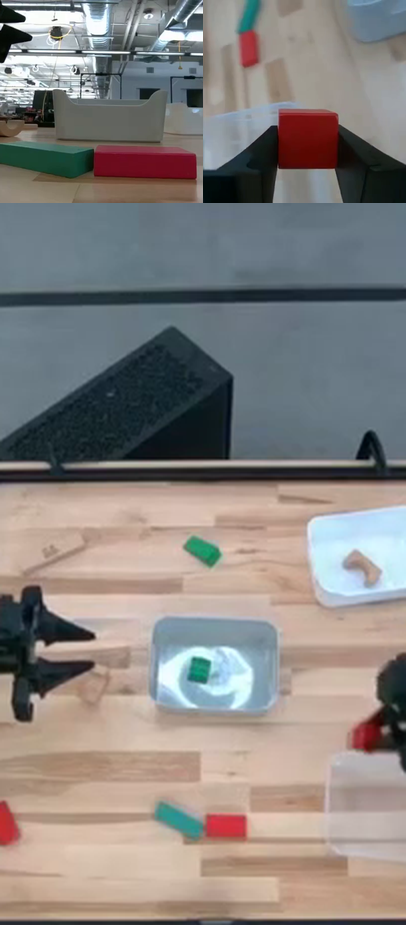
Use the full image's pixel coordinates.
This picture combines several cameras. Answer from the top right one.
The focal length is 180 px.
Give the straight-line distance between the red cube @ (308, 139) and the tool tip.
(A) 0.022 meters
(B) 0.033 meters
A

